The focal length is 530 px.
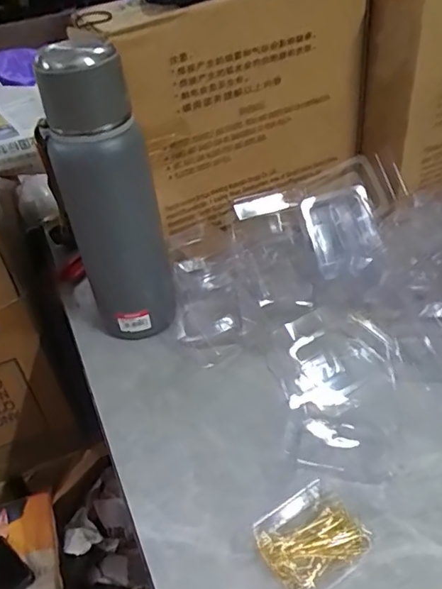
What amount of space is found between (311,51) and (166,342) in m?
0.338

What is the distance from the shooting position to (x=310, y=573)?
1.159ft

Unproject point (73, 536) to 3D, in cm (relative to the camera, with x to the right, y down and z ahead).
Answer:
(-19.1, 31.3, 67.1)

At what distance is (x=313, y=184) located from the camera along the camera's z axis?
65.2cm

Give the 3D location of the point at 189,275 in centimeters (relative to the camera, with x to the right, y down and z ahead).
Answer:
(-3.6, -2.1, 59.2)

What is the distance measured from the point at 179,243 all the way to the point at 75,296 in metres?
0.140

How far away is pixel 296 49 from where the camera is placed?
0.550 m

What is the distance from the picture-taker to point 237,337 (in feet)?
1.738

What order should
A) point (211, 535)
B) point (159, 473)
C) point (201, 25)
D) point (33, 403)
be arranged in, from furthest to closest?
point (33, 403), point (201, 25), point (159, 473), point (211, 535)

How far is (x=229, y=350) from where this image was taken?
0.527 meters

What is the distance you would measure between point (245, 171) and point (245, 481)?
34.3cm

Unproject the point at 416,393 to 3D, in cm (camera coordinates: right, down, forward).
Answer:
(17.4, 8.8, 47.2)

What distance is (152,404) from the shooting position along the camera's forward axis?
0.492 m

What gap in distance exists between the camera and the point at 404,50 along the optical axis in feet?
1.798

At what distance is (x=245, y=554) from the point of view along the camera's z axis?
1.223 feet

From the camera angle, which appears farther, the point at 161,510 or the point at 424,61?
the point at 424,61

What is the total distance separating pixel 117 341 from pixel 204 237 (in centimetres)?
16.1

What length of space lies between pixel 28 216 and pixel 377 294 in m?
0.482

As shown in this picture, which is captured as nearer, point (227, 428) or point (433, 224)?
point (227, 428)

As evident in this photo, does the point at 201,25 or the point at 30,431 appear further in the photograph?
the point at 30,431

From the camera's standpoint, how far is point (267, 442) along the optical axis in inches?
17.20

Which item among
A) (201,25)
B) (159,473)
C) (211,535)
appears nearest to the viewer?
(211,535)

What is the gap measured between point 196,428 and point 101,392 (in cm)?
11.0
